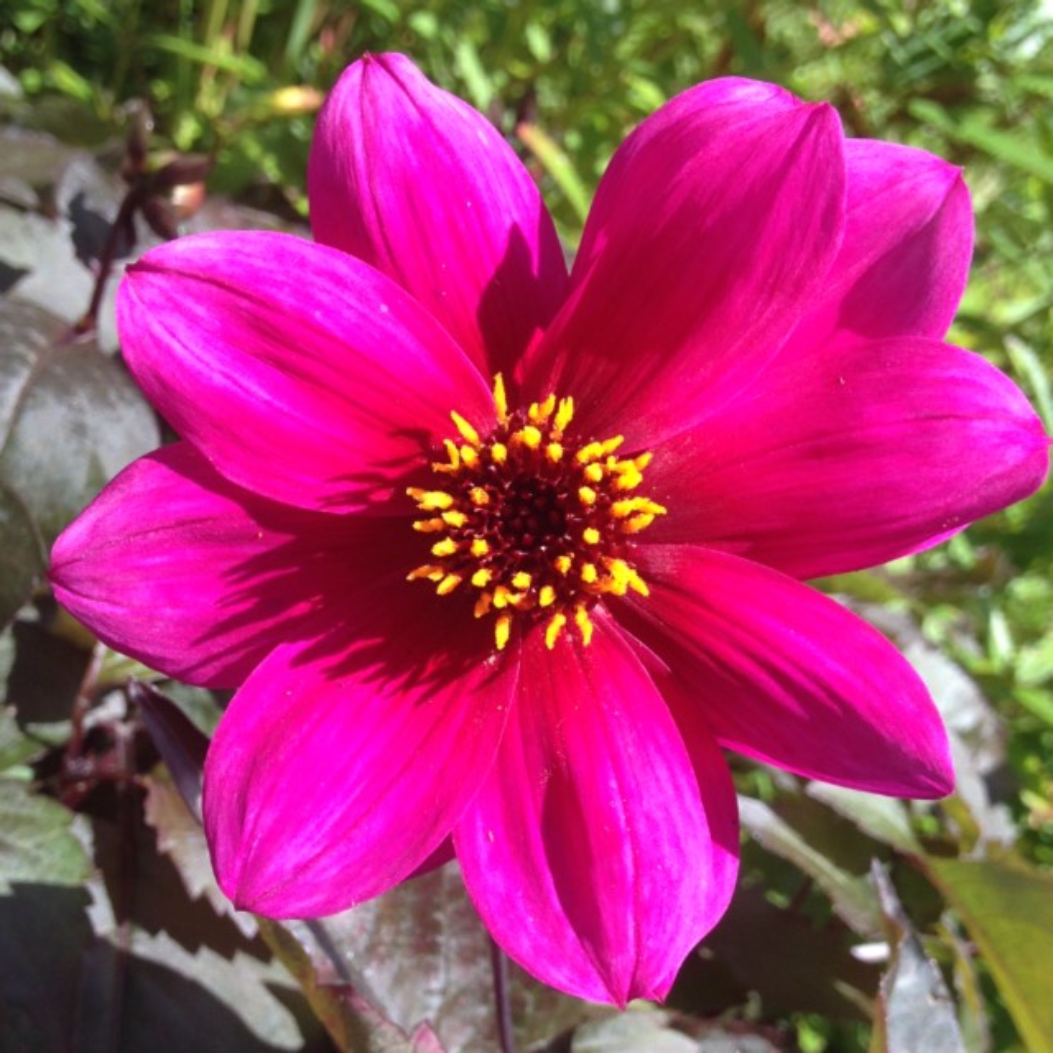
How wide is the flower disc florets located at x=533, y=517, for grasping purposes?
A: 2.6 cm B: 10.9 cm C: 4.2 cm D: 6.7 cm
A
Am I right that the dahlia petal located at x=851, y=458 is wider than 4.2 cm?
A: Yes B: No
B
